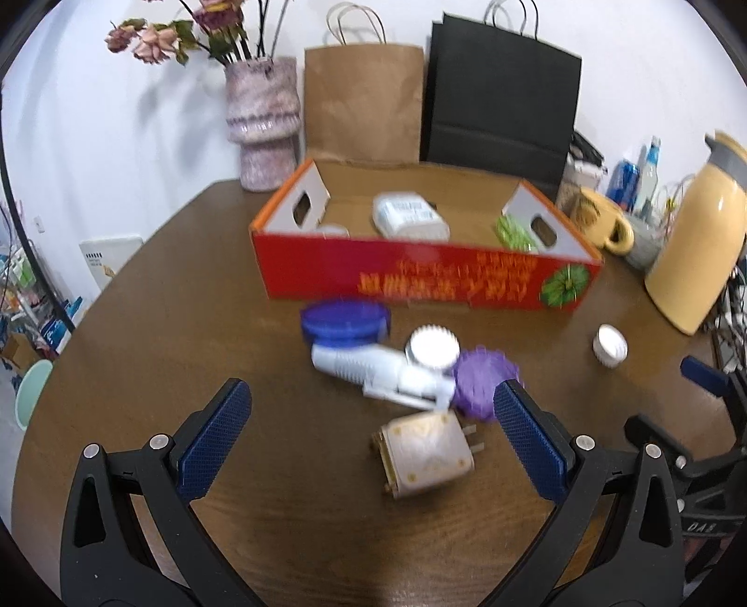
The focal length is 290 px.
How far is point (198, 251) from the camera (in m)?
0.31
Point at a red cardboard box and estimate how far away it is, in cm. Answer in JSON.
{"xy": [302, 264], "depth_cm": 22.4}
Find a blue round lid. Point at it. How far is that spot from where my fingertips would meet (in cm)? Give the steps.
Where the fingertips would meet: at (370, 371), depth: about 13.1 cm
Blue round lid: at (335, 323), depth: about 18.8 cm
Ahead = object depth - fingertip depth = 18.8 - 13.1 = 5.7 cm
Right of the fingertips: about -2.3 cm
Down from the fingertips: about -1.7 cm
Total distance = sqrt(ahead^2 + right^2 + down^2) = sqrt(5.7^2 + (-2.3)^2 + (-1.7)^2) = 6.4 cm
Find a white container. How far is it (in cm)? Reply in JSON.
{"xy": [403, 215], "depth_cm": 29.6}
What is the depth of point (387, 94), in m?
0.38
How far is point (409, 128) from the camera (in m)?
0.41
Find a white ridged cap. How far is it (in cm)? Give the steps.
Location: (432, 346)
Edges: (409, 338), (458, 355)
Size in the image = sqrt((458 - 409)^2 + (355 - 338)^2) = 52 px
Physical size: about 3.7 cm
Depth = focal length * physical size / size in the image = 290 * 3.7 / 52 = 20.6 cm
